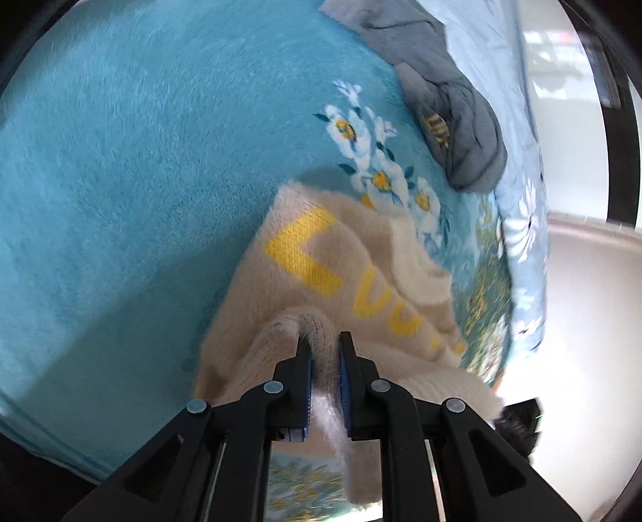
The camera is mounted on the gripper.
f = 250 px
How far away from the viewer does the blue blanket at column 141, row 161 sit? It's roughly 4.6 in from the lens.
Find a beige sweater and give the pixel. column 304, row 257
